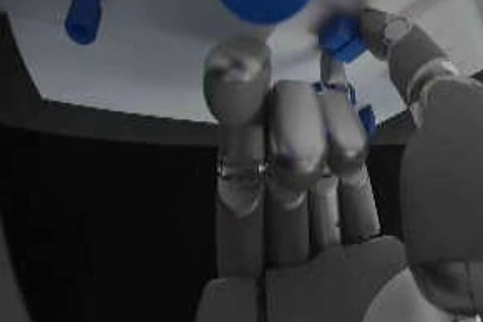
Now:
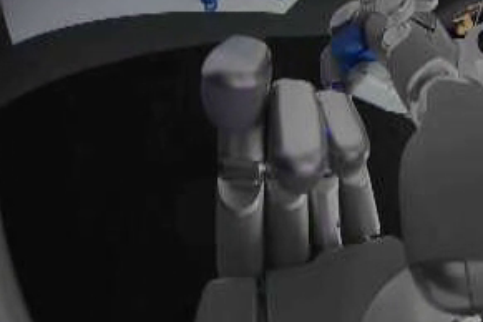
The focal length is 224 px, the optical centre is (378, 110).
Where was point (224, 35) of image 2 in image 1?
hidden
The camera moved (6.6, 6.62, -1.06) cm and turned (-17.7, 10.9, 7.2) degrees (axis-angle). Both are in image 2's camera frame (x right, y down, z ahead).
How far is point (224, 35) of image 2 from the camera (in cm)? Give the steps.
In image 1: hidden, so can't triangulate
Depth by eye ≈ 32.3 cm
